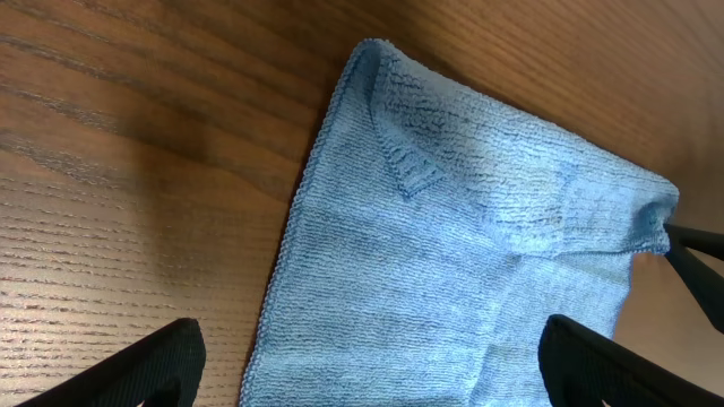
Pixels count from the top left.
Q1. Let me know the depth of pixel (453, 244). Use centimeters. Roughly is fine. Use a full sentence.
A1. Relative to the camera, pixel (453, 244) sits at a depth of 21 cm.

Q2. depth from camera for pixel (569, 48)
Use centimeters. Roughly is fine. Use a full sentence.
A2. The distance between the lens and pixel (569, 48) is 24 cm.

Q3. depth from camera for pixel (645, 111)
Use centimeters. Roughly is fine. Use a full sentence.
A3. The camera sees pixel (645, 111) at a depth of 29 cm.

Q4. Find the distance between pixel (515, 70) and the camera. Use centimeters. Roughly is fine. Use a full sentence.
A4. Pixel (515, 70) is at a depth of 22 cm.

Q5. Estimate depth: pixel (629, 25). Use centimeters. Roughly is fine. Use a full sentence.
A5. In camera coordinates, pixel (629, 25) has a depth of 26 cm.

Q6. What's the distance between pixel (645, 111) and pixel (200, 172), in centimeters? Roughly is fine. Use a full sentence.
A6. The straight-line distance between pixel (645, 111) and pixel (200, 172) is 33 cm.

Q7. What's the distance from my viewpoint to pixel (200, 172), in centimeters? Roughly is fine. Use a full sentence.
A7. Pixel (200, 172) lies at roughly 14 cm from the camera.

